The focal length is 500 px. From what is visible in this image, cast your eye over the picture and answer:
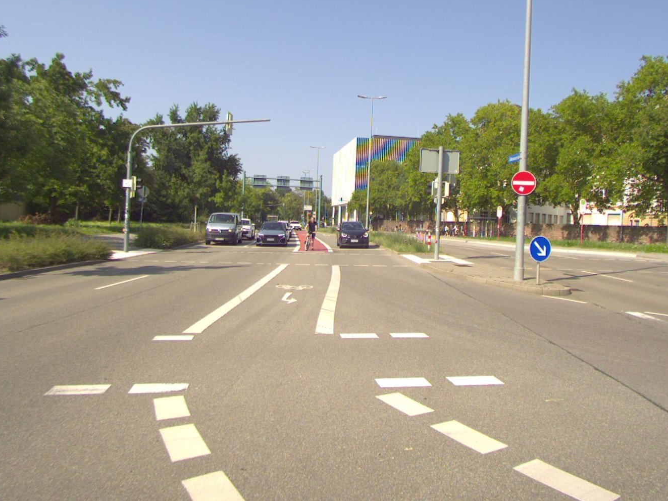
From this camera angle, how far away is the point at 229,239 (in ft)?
97.1

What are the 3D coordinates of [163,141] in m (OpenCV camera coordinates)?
(-24.75, -15.28, 71.25)

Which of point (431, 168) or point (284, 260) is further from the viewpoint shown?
point (431, 168)

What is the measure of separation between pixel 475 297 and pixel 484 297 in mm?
224

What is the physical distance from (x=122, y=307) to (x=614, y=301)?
9.21m

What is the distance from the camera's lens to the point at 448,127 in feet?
253

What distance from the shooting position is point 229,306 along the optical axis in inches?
340

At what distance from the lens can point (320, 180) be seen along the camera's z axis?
6963 cm

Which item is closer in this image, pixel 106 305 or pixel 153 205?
pixel 106 305

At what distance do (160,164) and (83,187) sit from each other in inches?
1356

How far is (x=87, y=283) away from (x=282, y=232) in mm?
18533

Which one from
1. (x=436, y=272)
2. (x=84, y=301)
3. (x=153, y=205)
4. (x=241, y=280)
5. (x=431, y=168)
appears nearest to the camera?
(x=84, y=301)

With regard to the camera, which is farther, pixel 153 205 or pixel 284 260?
pixel 153 205

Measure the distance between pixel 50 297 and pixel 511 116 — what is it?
65.7 meters

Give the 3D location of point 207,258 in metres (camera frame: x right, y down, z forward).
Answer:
(-4.79, 0.30, 18.75)

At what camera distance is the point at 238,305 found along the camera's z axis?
8786mm

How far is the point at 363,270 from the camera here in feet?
51.2

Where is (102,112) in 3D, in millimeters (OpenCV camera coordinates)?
(-16012, -9144, 33562)

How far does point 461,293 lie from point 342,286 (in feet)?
8.78

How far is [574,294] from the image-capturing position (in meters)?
11.3

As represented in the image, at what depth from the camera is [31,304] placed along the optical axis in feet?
27.6

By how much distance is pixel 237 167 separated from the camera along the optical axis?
7772 centimetres

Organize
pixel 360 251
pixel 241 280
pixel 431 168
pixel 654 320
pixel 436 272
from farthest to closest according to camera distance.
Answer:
pixel 360 251
pixel 431 168
pixel 436 272
pixel 241 280
pixel 654 320
